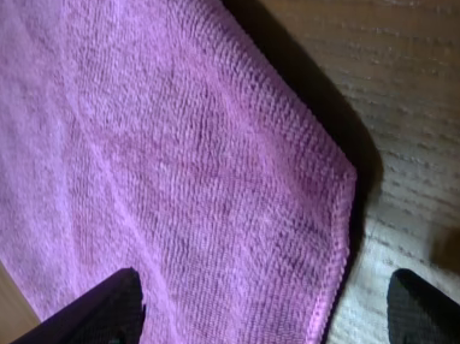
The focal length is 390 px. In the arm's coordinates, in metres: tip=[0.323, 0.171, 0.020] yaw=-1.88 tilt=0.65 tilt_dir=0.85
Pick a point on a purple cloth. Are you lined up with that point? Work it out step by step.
Purple cloth: at (135, 152)
Spot straight below the gripper: (316, 256)
Gap right in the picture ≈ -0.083 m
Gap up in the picture ≈ 0.023 m
Picture right, in the arm's axes = (cos(yaw), sin(yaw)) = (cos(-1.88), sin(-1.88)) = (-0.304, -0.953)
Picture up, in the arm's axes = (-sin(yaw), cos(yaw)) = (0.953, -0.304)
Move = gap right × picture right + gap up × picture up = -0.083 × (-0.304, -0.953) + 0.023 × (0.953, -0.304) = (0.047, 0.072) m
New position = tip + move = (0.323, 0.171) + (0.047, 0.072) = (0.370, 0.243) m
Distance to move = √(0.047² + 0.072²) = 0.086 m
Lined up (within 0.02 m)? 0.086 ≥ 0.02, so no
